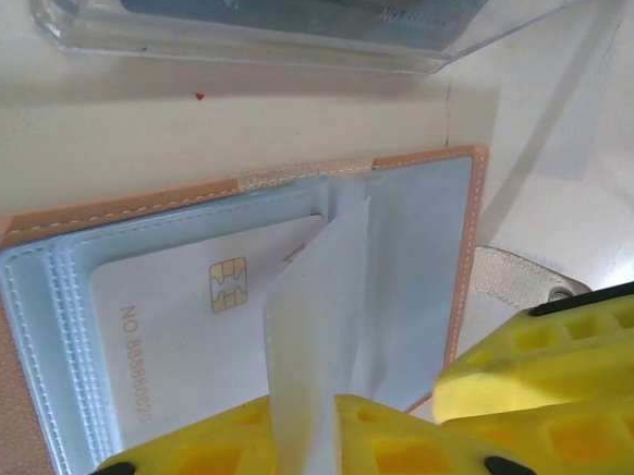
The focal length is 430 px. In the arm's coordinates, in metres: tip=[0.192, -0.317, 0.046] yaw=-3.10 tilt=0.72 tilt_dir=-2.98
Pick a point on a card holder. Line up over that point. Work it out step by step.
Card holder: at (44, 257)
Where the gripper would land: (255, 372)
Gap right in the picture: about -0.038 m
Gap up in the picture: about 0.041 m
Picture right, in the arm's axes = (cos(yaw), sin(yaw)) = (cos(-3.10), sin(-3.10)) = (-0.999, -0.042)
Picture up, in the arm's axes = (-sin(yaw), cos(yaw)) = (0.042, -0.999)
Move = gap right * picture right + gap up * picture up = -0.038 * (-0.999, -0.042) + 0.041 * (0.042, -0.999) = (0.040, -0.039) m
Goal = tip + move = (0.192, -0.317) + (0.040, -0.039) = (0.232, -0.356) m
Distance to move = sqrt(0.040^2 + (-0.039)^2) = 0.056 m
Lined up before the move (within 0.02 m)? 0.056 >= 0.02, so no
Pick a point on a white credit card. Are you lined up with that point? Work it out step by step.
White credit card: at (179, 311)
Where the gripper would land: (255, 372)
Gap right in the picture: about -0.017 m
Gap up in the picture: about 0.024 m
Picture right, in the arm's axes = (cos(yaw), sin(yaw)) = (cos(-3.10), sin(-3.10)) = (-0.999, -0.042)
Picture up, in the arm's axes = (-sin(yaw), cos(yaw)) = (0.042, -0.999)
Move = gap right * picture right + gap up * picture up = -0.017 * (-0.999, -0.042) + 0.024 * (0.042, -0.999) = (0.018, -0.023) m
Goal = tip + move = (0.192, -0.317) + (0.018, -0.023) = (0.210, -0.340) m
Distance to move = sqrt(0.018^2 + (-0.023)^2) = 0.029 m
Lined up (within 0.02 m)? 0.029 >= 0.02, so no
